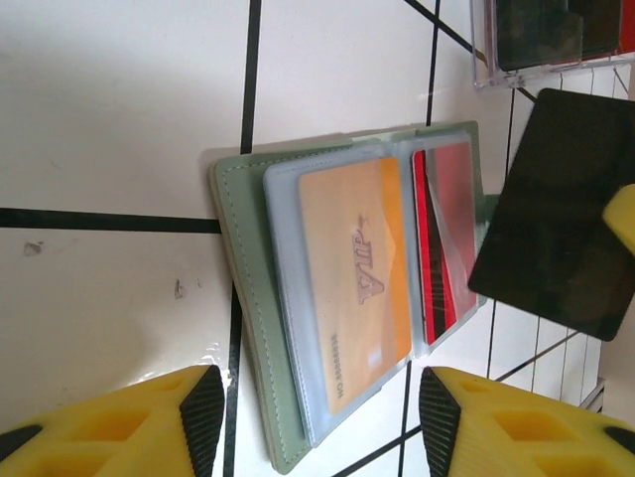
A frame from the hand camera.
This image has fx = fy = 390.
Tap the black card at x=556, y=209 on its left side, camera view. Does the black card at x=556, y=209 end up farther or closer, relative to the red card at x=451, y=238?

Farther

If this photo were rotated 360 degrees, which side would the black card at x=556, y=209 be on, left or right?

Right

